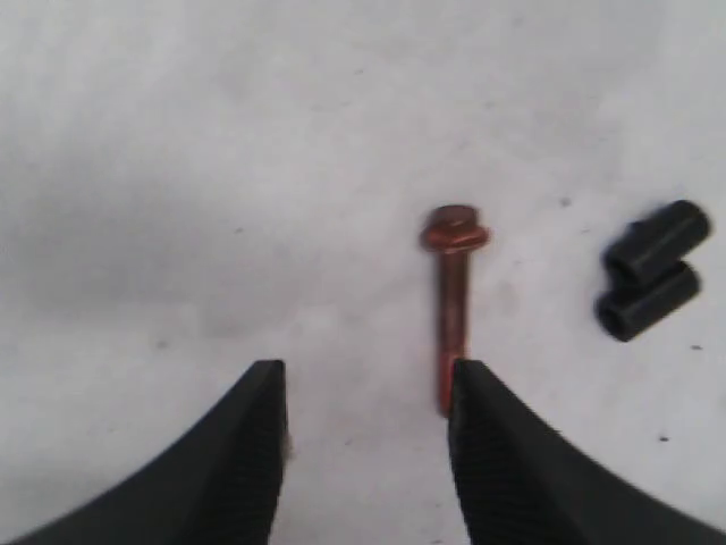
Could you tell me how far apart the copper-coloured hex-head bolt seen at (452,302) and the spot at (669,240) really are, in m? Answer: 0.080 m.
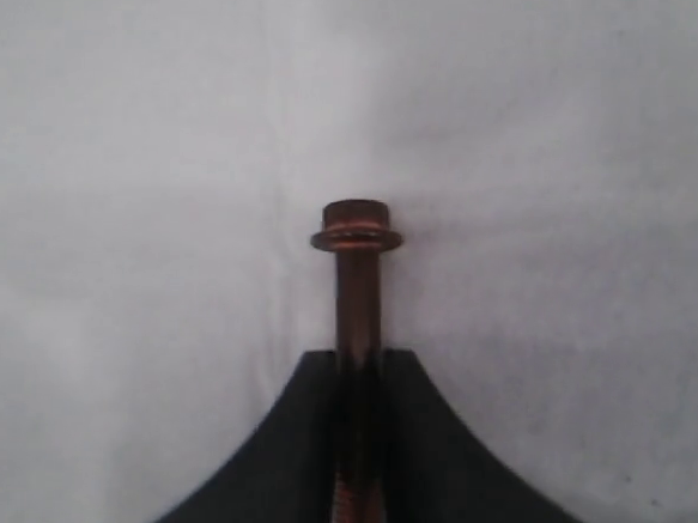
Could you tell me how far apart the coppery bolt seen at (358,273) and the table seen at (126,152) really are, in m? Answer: 0.082 m.
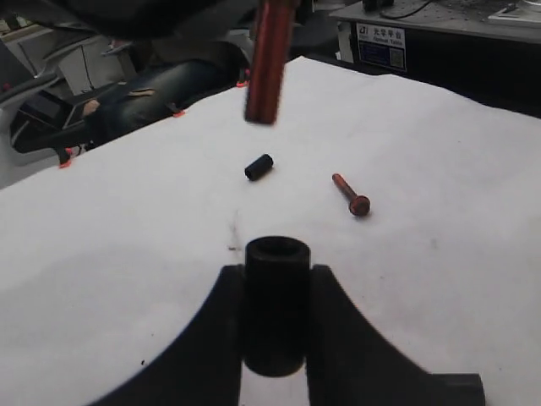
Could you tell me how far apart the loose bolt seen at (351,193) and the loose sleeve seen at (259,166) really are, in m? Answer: 0.124 m.
